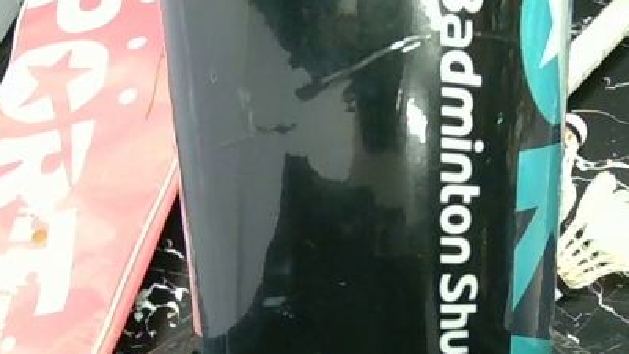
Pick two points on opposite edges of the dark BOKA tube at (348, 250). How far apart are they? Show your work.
Actual size ≈ 5.8 cm
Opposite edges: (191, 250), (552, 250)
Apparent size = 552 - 191 = 361 px
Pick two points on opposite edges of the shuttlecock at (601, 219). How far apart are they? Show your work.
Actual size ≈ 5.4 cm
Opposite edges: (591, 183), (617, 273)
Apparent size = √((617 - 591)² + (273 - 183)²) = 94 px
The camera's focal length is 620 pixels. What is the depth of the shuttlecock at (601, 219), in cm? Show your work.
Distance = focal length × actual size / apparent size = 620 × 5.4 / 94 = 35.6 cm
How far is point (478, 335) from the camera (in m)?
0.09
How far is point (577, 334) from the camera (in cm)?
37.0
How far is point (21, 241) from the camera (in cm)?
46.3
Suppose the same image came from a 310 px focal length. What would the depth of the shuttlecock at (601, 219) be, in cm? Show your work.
Distance = focal length × actual size / apparent size = 310 × 5.4 / 94 = 17.8 cm
